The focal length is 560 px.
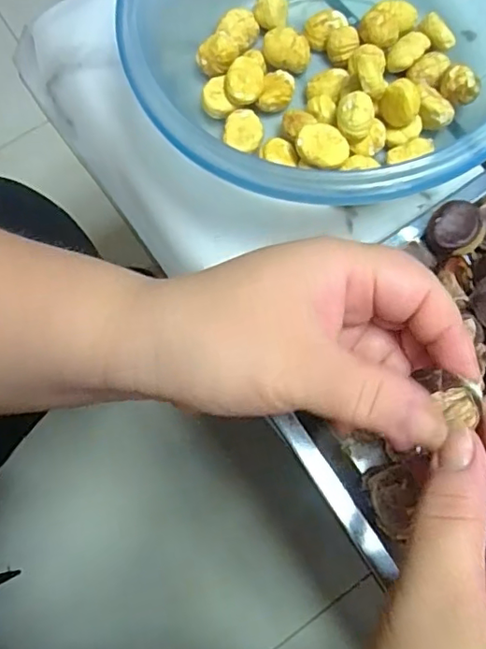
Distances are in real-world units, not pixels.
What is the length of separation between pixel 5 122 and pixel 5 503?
81.9 cm

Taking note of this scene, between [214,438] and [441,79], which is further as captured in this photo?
[214,438]

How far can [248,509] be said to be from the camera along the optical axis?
73.4 cm

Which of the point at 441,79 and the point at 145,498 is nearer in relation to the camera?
the point at 441,79

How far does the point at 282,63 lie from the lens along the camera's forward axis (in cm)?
32.9

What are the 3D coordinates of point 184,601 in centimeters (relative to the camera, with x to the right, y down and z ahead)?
(-6.9, 33.4, 71.9)

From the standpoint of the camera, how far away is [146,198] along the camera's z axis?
1.158ft

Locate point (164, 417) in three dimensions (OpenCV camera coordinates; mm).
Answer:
(-102, 119, 755)

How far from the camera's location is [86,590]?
0.730m

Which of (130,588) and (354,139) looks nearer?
(354,139)

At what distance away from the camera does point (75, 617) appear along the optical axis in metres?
0.721

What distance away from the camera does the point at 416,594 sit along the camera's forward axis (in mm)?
175

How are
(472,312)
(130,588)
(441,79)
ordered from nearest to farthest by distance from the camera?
(472,312) < (441,79) < (130,588)

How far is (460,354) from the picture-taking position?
203mm

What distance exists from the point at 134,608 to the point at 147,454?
0.177 m

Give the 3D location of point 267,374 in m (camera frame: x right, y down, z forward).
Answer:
(0.009, 0.017, 0.194)

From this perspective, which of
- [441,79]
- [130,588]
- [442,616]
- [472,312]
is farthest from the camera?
[130,588]

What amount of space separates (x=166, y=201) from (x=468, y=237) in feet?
0.586

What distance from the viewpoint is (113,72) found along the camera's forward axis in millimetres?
360

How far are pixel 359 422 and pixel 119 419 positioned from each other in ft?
1.997

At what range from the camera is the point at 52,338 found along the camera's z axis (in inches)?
8.45

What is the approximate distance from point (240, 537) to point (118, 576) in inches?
6.17

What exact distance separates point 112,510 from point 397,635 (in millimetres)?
632
